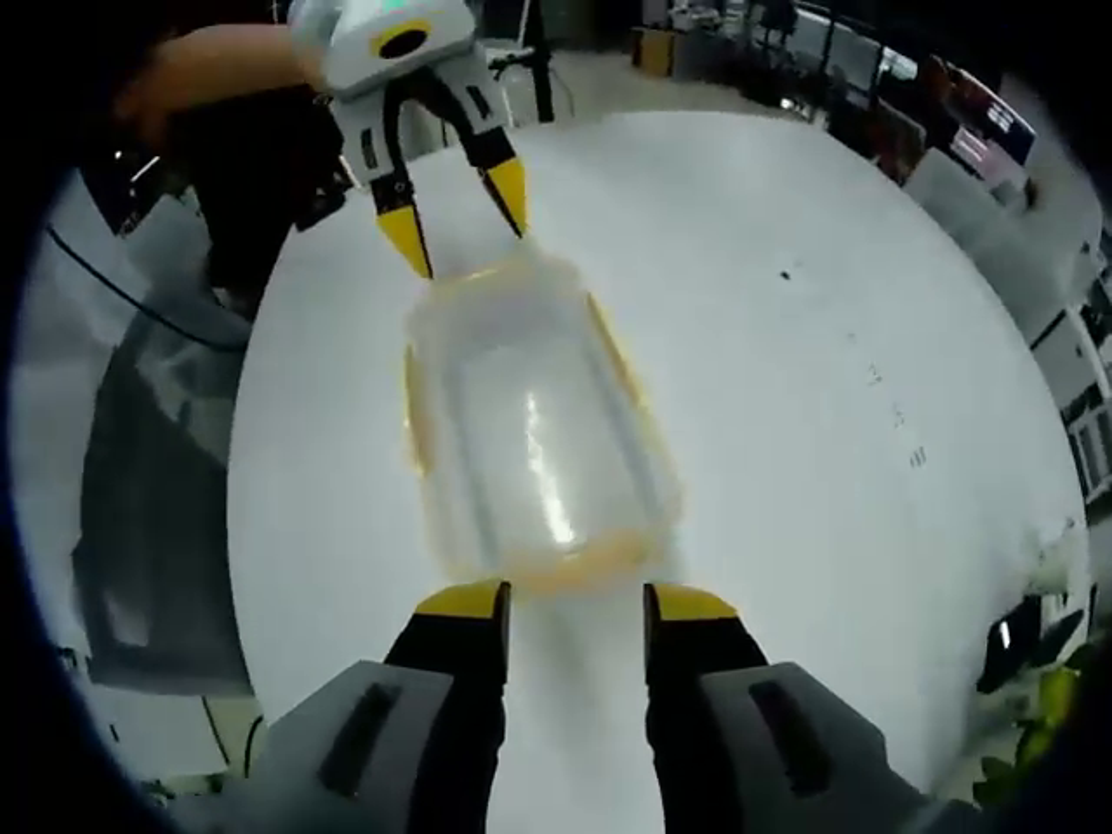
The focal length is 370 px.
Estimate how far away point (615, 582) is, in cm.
19.4
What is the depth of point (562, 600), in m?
0.192
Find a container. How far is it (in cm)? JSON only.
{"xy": [529, 443], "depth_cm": 23.4}
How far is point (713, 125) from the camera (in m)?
0.470
